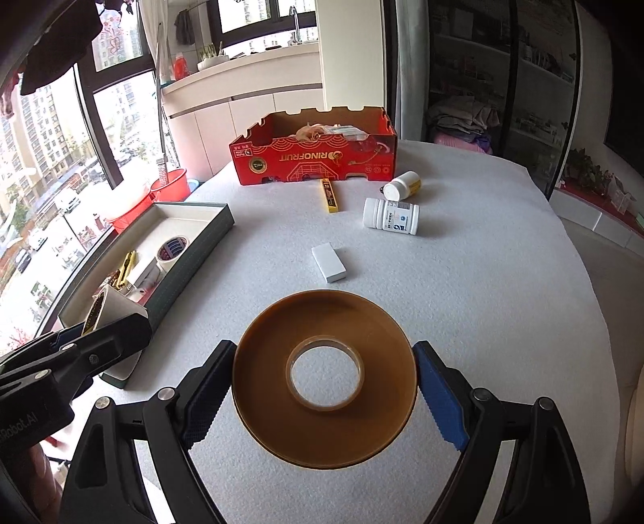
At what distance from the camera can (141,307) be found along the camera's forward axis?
0.11 meters

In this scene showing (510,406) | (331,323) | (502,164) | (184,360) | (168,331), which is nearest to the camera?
(510,406)

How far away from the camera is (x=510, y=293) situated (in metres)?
0.23

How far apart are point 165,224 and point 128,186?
1.01m

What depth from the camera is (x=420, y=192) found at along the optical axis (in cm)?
37.1

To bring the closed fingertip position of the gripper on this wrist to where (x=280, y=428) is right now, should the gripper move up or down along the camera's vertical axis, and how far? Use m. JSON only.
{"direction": "down", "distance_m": 0.028}

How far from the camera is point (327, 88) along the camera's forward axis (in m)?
0.81

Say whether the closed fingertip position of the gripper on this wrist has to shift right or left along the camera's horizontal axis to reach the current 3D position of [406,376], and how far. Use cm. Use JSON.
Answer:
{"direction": "right", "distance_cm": 3.4}

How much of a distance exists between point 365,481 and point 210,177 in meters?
1.79

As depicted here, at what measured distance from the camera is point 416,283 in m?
0.25

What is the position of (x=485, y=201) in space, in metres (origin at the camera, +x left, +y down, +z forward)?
(-0.278, -0.129, 0.351)

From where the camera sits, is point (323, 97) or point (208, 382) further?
point (323, 97)

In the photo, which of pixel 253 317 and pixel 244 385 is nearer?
pixel 244 385

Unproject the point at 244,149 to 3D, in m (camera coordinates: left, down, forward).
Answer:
(0.138, -0.219, 0.374)

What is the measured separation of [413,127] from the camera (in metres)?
0.80

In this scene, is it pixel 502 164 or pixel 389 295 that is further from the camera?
pixel 502 164

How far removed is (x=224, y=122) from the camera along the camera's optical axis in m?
1.15

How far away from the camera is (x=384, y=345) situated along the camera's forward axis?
0.11 metres

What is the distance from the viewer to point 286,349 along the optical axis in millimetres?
108

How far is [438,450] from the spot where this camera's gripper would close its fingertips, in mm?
133

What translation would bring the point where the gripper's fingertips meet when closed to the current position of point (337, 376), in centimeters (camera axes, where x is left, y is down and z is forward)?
(-0.9, 4.8, 6.7)

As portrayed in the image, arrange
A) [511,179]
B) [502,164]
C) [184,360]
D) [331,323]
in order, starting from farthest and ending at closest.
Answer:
[502,164], [511,179], [184,360], [331,323]

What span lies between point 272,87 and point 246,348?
51.60 inches

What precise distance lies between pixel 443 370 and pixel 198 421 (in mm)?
93

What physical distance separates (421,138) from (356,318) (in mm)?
1017

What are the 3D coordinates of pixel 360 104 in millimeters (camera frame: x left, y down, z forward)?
(-146, -702, 834)

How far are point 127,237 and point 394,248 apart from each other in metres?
0.44
